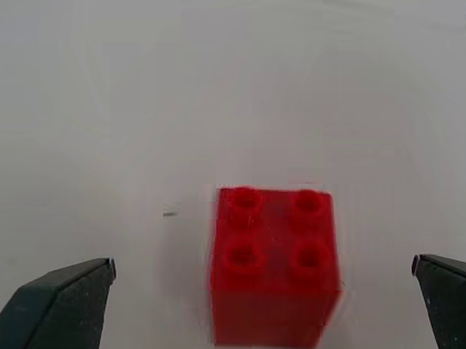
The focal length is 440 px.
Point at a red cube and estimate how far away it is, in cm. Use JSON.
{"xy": [275, 278], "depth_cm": 10.0}
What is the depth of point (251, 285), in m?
0.099
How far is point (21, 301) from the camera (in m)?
0.070
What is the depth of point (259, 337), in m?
0.120
